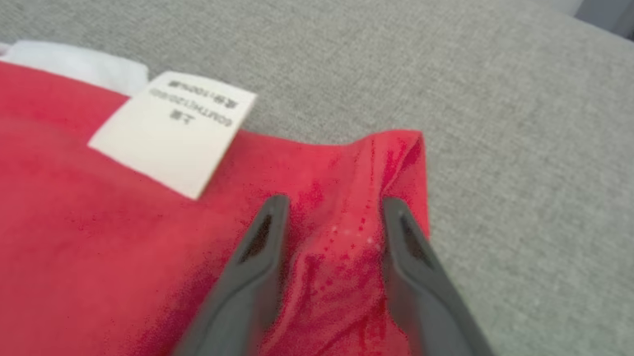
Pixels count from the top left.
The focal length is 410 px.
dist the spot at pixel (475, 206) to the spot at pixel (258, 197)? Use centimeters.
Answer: 6.0
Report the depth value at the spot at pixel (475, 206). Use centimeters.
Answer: 11.0
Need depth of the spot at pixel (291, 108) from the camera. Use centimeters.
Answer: 12.9
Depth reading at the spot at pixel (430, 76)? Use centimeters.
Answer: 13.7
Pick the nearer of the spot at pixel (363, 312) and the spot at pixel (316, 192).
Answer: spot at pixel (363, 312)
